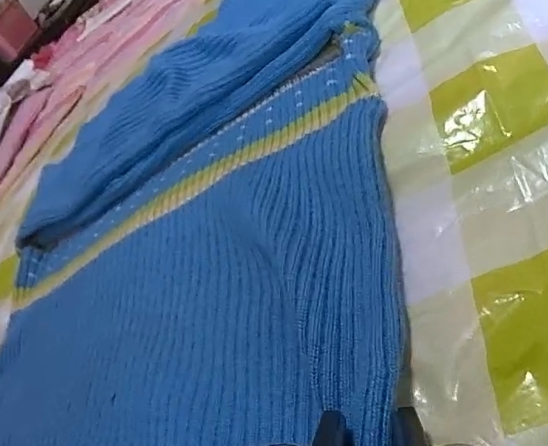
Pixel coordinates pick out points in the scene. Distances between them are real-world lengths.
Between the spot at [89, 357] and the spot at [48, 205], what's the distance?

20.0 cm

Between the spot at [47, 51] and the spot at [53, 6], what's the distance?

44.7 cm

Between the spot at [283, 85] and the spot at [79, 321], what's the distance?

18.4 cm

